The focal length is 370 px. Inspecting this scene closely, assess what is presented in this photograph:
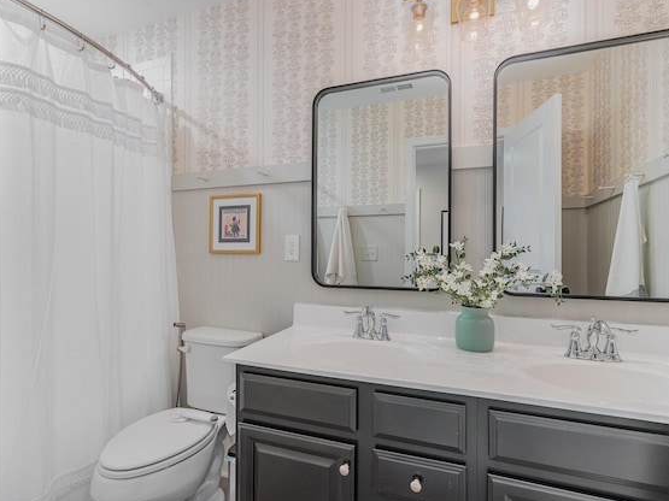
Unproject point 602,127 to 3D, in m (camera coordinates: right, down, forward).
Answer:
(0.95, -0.44, 1.31)

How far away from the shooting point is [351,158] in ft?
5.39

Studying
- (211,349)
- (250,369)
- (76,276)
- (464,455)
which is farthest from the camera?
(211,349)

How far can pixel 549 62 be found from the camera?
1374mm

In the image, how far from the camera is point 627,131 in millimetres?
1288

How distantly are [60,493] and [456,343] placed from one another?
1572 mm

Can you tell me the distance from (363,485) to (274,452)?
0.29 metres

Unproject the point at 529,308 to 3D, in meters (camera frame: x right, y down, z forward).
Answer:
(0.74, 0.22, 1.41)

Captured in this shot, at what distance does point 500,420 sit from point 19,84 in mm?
1822

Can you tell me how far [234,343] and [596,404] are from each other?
4.38 feet

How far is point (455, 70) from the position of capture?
4.91ft

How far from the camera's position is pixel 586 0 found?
1.34m

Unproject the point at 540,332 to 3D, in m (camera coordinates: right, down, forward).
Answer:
(0.74, 0.30, 1.34)

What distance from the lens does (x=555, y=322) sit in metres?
1.33

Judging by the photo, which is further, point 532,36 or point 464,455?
point 532,36

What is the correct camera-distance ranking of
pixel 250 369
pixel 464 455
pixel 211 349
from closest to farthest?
pixel 464 455 → pixel 250 369 → pixel 211 349

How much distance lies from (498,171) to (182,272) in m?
1.63

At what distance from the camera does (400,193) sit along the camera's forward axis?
1.57 metres

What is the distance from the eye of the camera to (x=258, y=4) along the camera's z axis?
1.82 m

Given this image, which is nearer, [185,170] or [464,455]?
[464,455]

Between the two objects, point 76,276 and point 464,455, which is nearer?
point 464,455

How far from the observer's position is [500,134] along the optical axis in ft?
4.67

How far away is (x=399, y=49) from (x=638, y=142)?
37.6 inches
